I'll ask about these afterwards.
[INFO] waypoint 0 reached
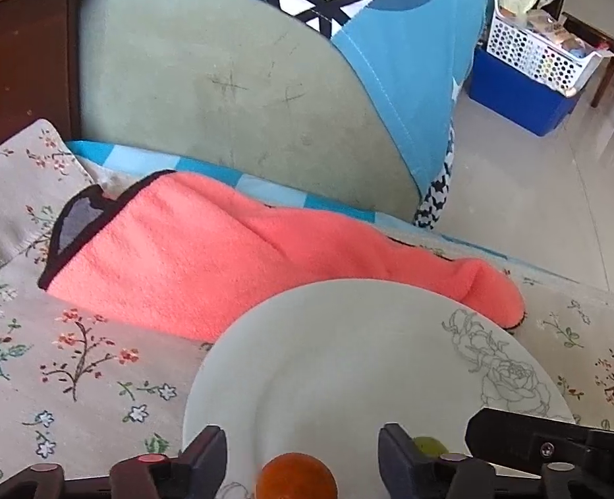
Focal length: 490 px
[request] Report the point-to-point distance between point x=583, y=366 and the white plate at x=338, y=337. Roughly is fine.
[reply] 18 centimetres
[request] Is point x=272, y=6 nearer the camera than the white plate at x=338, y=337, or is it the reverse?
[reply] The white plate at x=338, y=337
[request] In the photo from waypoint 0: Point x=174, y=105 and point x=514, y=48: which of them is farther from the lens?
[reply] Point x=514, y=48
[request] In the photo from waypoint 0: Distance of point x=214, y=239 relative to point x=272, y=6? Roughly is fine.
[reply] 18 centimetres
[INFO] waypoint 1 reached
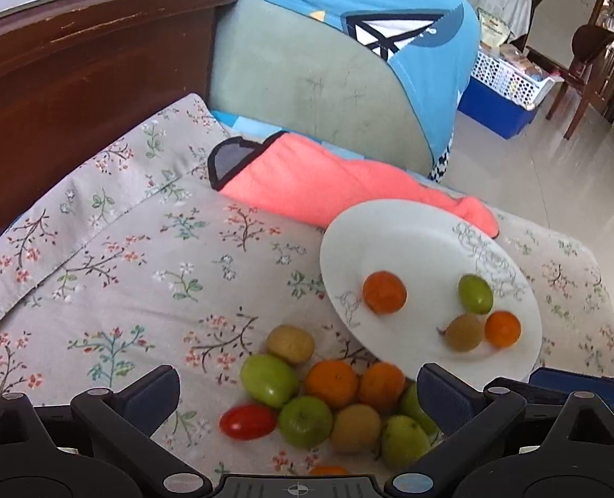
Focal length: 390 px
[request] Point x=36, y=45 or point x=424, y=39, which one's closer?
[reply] Point x=36, y=45
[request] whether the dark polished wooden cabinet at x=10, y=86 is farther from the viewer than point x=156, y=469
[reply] Yes
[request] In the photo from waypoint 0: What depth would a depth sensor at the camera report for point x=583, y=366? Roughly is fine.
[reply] 29 centimetres
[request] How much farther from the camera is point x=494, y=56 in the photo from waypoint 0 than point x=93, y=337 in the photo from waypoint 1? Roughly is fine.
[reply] 134 centimetres
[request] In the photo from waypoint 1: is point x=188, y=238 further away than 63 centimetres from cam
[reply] No
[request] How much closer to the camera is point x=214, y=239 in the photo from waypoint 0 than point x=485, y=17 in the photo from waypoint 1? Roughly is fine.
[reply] 112 centimetres
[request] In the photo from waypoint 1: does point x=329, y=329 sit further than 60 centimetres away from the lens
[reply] No
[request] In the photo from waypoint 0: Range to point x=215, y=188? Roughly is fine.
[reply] 33 centimetres
